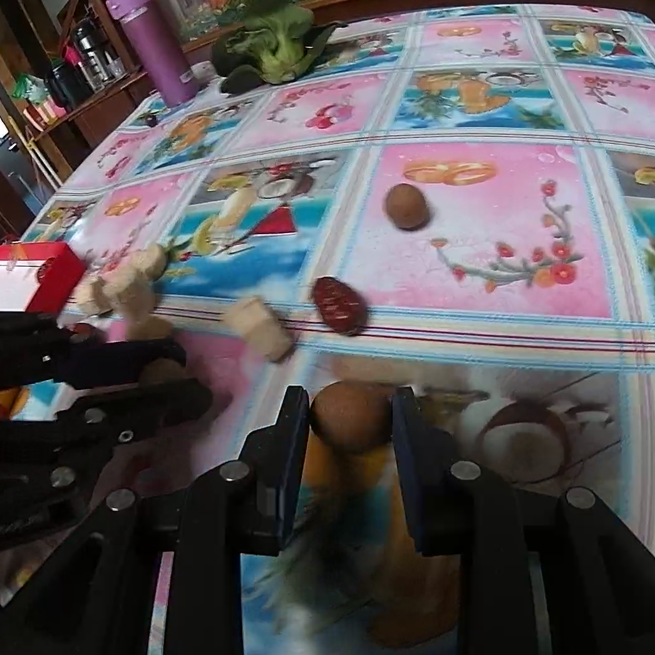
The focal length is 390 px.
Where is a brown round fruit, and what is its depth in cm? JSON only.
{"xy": [352, 415], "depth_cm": 11.0}
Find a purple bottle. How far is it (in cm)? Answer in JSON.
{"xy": [133, 5], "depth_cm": 35.1}
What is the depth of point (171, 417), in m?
0.132
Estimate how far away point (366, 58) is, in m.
0.377
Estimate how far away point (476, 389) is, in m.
0.130
